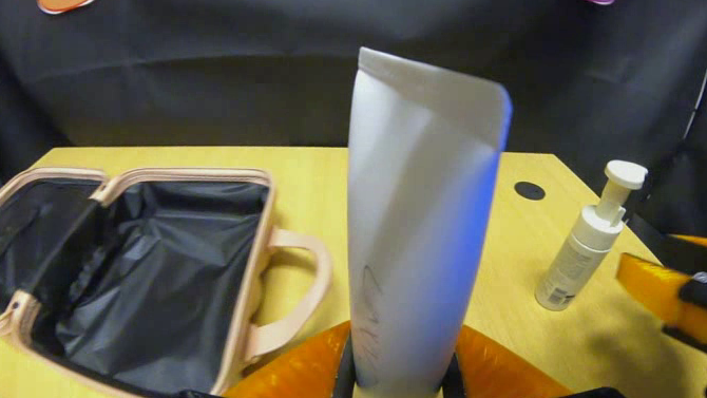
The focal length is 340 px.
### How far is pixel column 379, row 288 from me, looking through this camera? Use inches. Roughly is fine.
3 in.

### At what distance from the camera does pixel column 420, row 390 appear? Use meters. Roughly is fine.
0.10 m.

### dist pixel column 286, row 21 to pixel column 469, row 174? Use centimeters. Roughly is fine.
49 cm.

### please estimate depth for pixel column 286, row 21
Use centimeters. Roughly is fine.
42 cm.

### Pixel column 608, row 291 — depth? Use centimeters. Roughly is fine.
31 cm.

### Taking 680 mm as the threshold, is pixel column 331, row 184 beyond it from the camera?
No.

